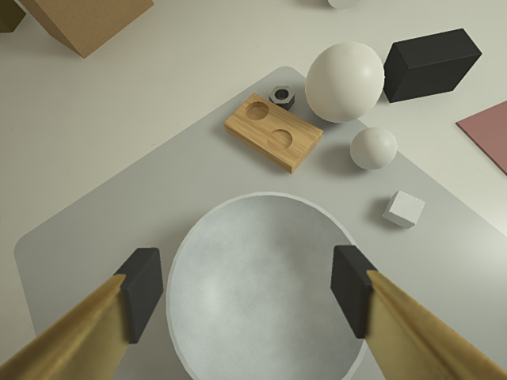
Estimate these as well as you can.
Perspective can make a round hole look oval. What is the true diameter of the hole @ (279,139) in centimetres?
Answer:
approx. 2.7 cm
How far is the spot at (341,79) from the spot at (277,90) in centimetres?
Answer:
approx. 8.8 cm
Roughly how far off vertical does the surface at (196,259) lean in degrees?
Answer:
approx. 33 deg
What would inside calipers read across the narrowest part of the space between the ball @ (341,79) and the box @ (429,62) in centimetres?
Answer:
approx. 2.1 cm
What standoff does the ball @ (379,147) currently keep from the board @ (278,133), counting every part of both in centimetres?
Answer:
approx. 3.1 cm
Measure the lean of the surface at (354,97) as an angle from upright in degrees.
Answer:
approx. 26 deg
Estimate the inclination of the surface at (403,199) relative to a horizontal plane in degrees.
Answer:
approx. 0 deg
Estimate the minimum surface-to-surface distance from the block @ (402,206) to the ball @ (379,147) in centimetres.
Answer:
approx. 2.4 cm
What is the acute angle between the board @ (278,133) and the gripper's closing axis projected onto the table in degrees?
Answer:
approx. 41 deg
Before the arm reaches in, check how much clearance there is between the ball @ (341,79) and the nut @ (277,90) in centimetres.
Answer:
approx. 1.7 cm
